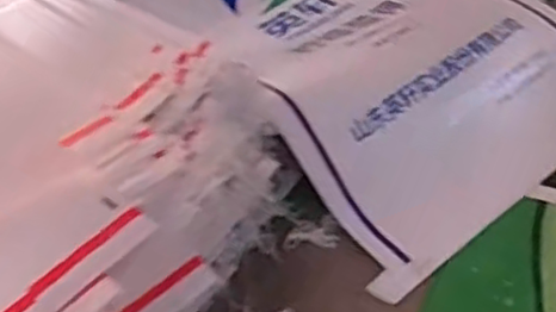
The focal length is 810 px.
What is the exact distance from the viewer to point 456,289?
96.7cm

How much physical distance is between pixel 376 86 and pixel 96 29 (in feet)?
1.315

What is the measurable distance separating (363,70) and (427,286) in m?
0.312

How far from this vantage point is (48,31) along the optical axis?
853mm

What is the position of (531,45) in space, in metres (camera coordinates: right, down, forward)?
(0.381, -0.165, 1.180)

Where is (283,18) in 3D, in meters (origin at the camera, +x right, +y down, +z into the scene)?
(0.009, -0.223, 1.294)

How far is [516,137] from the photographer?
111.0 centimetres

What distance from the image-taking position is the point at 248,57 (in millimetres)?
1115

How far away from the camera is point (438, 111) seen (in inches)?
43.13

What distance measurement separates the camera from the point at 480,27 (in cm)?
118.1

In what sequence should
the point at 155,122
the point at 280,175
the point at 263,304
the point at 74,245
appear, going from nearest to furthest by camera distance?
the point at 74,245
the point at 155,122
the point at 263,304
the point at 280,175

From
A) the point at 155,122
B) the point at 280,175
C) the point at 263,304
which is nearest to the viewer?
the point at 155,122

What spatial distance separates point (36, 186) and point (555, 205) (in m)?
0.660

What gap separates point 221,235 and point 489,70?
1.539 feet

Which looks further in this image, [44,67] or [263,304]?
[263,304]

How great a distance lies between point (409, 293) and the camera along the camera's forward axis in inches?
38.59

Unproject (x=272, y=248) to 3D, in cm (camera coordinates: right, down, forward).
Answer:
(-0.6, 11.7, 103.7)

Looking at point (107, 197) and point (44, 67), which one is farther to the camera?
point (44, 67)

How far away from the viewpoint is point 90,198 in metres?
0.710

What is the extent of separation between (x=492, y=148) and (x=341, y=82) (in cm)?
22.7

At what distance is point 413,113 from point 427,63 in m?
0.087

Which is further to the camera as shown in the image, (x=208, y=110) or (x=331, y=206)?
(x=331, y=206)

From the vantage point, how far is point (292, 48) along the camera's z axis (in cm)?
117.1
